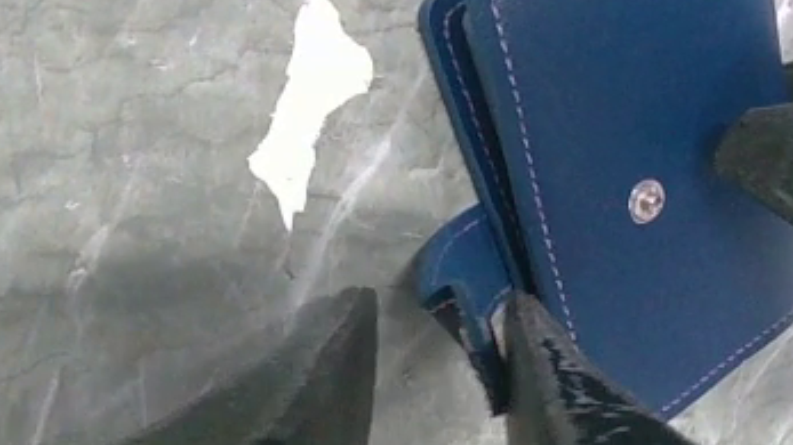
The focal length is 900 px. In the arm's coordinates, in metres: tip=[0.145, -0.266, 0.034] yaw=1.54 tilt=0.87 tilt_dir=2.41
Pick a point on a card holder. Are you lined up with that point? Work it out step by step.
Card holder: pixel (599, 55)
Where the gripper would land, going straight down: (439, 301)
Error right in the picture ≈ 0.029 m
Error up in the picture ≈ 0.043 m
Picture right, in the arm's axes = (cos(yaw), sin(yaw)) = (cos(1.54), sin(1.54)) = (0.031, 1.000)
Picture up, in the arm's axes = (-sin(yaw), cos(yaw)) = (-1.000, 0.031)
Move = error right × picture right + error up × picture up = 0.029 × (0.031, 1.000) + 0.043 × (-1.000, 0.031) = (-0.042, 0.030) m
Target = tip + move = (0.145, -0.266) + (-0.042, 0.030) = (0.103, -0.236) m
Length of the move = √((-0.042)² + 0.030²) = 0.052 m
Lined up (within 0.02 m)? 0.052 ≥ 0.02, so no
